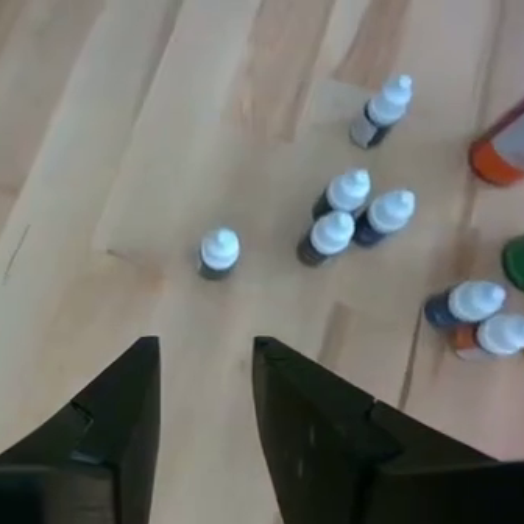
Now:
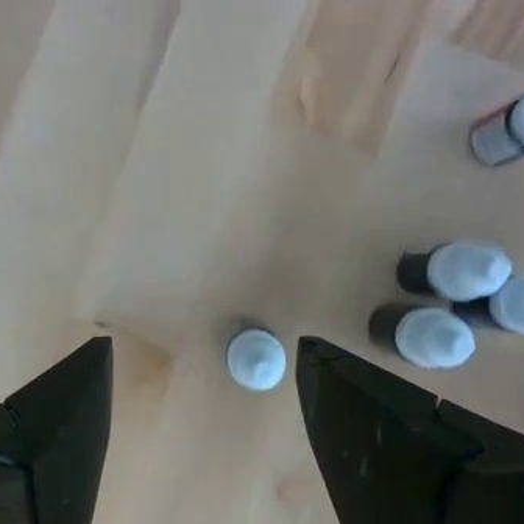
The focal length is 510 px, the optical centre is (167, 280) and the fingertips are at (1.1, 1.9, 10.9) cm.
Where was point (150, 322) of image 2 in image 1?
[146, 249]
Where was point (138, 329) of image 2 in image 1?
[138, 255]
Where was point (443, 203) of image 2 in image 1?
[337, 170]
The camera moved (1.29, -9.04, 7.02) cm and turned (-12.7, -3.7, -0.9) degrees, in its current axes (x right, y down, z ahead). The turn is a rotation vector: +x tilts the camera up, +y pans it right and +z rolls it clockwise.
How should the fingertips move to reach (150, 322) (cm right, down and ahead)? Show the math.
Match in image 1: (146, 249)
Lens distortion: small
Without the rotation = (146, 249) rotated by (12.7, 3.7, 0.9) degrees = (180, 132)
Disparity in y = 132 - 322 = -190 px
Pixels from centre = 132 - 280 = -148 px
Depth = (focal length · move down - pixels from centre · move ahead) / disparity = (510 · (-9.04) - (-148) · 7.02) / (-190) = (-4610.4 - (-1038.96)) / (-190) = -3571.44 / (-190) = 18.8 cm
Right of the camera = (x - centre x) · depth / focal length = (150 - 167) · 18.8 / 510 = -0.6 cm
Down from the camera = (y - centre y) · depth / focal length = (322 - 280) · 18.8 / 510 = 1.5 cm
From the fingertips = (right, down, depth) - fingertips = (-0.6, 1.5, 18.8) - (1.1, 1.9, 10.9) = (-1.7, -0.4, 7.9) cm
Would the fingertips close on that exact spot? no
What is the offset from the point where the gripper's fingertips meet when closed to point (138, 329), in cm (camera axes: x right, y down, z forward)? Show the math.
Match in image 1: (138, 255)
Lens distortion: small
Without the rotation = (138, 255) rotated by (12.7, 3.7, 0.9) degrees = (172, 138)
Disparity in y = 138 - 329 = -191 px
Pixels from centre = 138 - 280 = -142 px
Depth = (focal length · move down - pixels from centre · move ahead) / disparity = (510 · (-9.04) - (-142) · 7.02) / (-191) = (-4610.4 - (-996.84)) / (-191) = -3613.56 / (-191) = 18.9 cm
Right of the camera = (x - centre x) · depth / focal length = (138 - 167) · 18.9 / 510 = -1.1 cm
Down from the camera = (y - centre y) · depth / focal length = (329 - 280) · 18.9 / 510 = 1.8 cm
From the fingertips = (right, down, depth) - fingertips = (-1.1, 1.8, 18.9) - (1.1, 1.9, 10.9) = (-2.2, -0.1, 8.0) cm
Would the fingertips close on that exact spot? no
